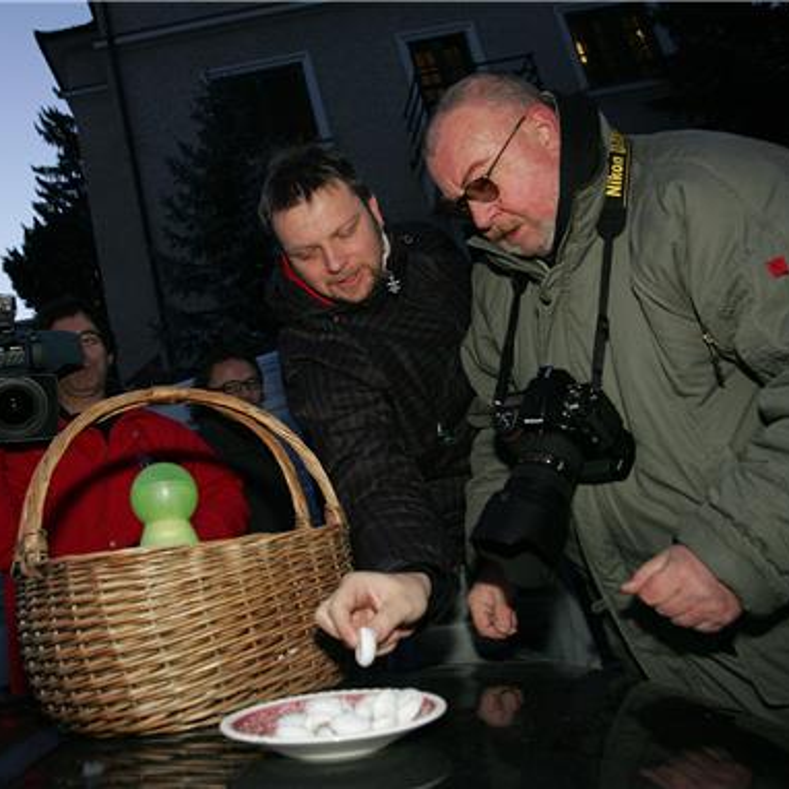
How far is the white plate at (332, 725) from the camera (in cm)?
99.9
